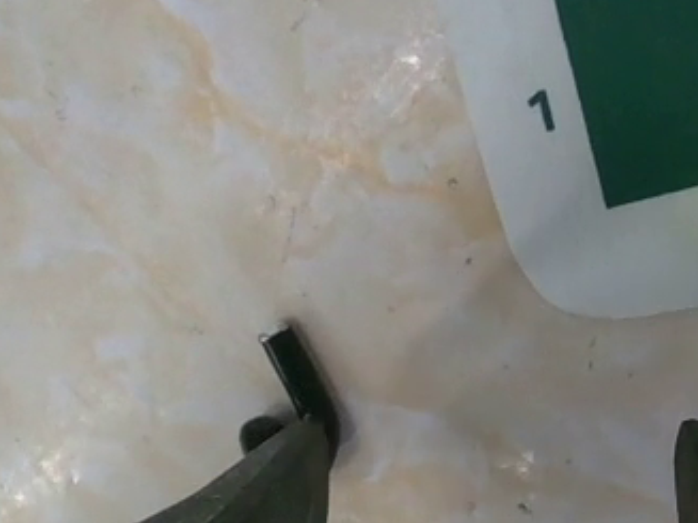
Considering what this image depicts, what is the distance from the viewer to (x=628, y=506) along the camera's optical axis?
0.163 meters

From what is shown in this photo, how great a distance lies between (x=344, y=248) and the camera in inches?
6.62

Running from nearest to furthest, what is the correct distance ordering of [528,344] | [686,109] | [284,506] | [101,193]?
[284,506] → [686,109] → [528,344] → [101,193]

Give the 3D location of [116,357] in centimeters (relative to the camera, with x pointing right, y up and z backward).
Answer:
(-4.5, -1.9, -19.3)

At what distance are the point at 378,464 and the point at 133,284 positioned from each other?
58mm

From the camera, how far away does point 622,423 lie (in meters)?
0.159

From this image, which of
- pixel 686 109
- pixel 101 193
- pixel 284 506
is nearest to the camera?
pixel 284 506

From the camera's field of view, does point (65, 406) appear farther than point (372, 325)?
Yes

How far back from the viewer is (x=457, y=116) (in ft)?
0.505

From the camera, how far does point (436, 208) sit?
160 millimetres

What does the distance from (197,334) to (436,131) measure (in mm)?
63

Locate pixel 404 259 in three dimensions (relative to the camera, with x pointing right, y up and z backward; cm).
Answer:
(1.0, 0.0, -16.5)

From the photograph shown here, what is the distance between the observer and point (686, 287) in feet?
0.480

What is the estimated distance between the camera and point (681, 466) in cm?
13.5

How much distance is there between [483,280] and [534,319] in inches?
0.44

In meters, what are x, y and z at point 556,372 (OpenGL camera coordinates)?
(0.037, -0.020, -0.160)

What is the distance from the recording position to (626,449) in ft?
0.524

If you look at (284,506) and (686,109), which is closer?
(284,506)

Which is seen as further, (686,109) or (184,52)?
(184,52)

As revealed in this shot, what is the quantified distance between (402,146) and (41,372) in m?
0.092

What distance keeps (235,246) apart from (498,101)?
0.186 ft

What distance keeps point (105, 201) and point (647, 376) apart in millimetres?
105

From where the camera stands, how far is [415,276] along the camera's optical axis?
16.5cm
